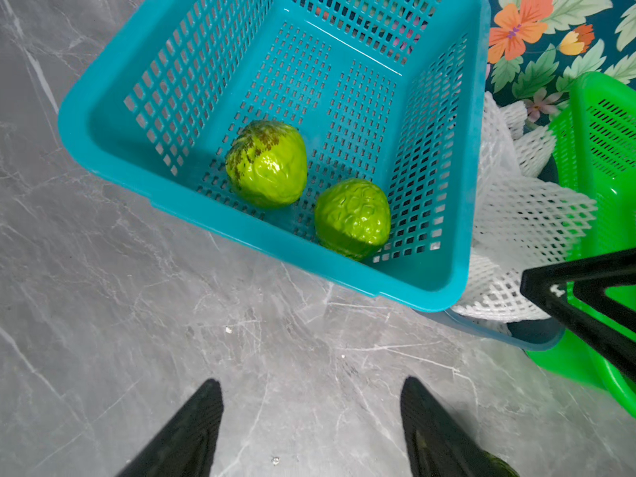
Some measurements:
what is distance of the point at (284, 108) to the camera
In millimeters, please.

about 307 mm

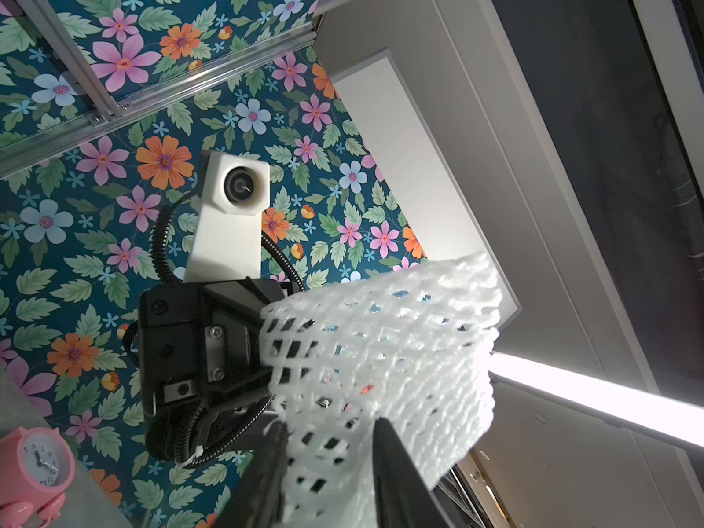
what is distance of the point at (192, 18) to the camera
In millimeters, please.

about 537 mm

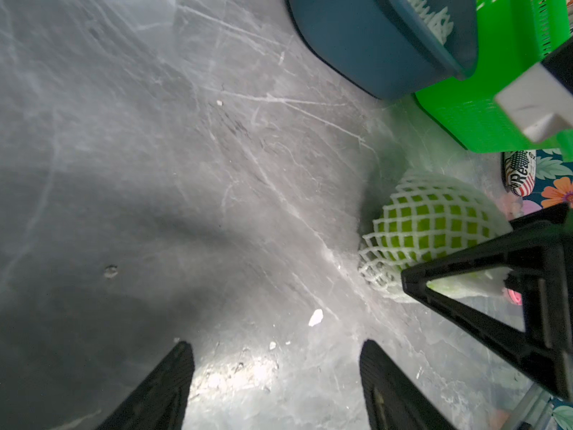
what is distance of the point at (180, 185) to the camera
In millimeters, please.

about 116 mm

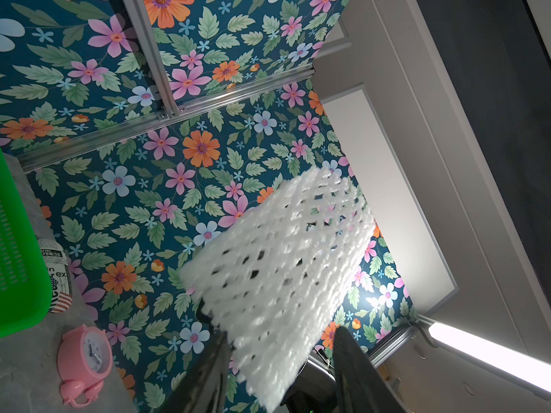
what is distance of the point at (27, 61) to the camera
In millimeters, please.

about 424 mm

